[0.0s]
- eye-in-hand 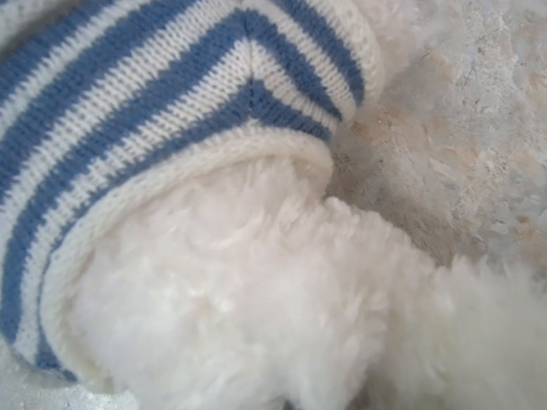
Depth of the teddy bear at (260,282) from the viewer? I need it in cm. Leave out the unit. 9
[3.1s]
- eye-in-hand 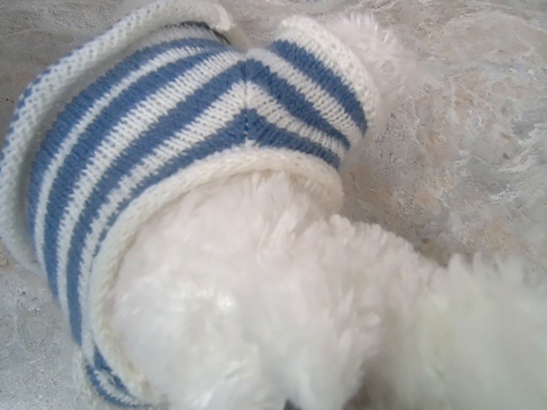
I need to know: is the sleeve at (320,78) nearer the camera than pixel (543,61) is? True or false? True
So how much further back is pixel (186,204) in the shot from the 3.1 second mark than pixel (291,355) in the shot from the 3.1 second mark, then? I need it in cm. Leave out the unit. 3
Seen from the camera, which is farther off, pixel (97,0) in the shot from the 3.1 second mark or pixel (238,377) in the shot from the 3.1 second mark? pixel (97,0) in the shot from the 3.1 second mark
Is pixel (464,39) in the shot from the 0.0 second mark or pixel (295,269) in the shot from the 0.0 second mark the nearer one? pixel (295,269) in the shot from the 0.0 second mark
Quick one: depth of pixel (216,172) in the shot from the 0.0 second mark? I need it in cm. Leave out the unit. 10
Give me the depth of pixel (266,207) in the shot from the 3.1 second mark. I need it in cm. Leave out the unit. 11
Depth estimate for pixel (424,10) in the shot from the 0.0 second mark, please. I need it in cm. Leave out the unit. 22
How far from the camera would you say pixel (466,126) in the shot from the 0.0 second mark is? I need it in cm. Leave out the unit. 19
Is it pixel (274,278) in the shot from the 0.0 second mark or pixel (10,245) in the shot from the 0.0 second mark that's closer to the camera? pixel (274,278) in the shot from the 0.0 second mark
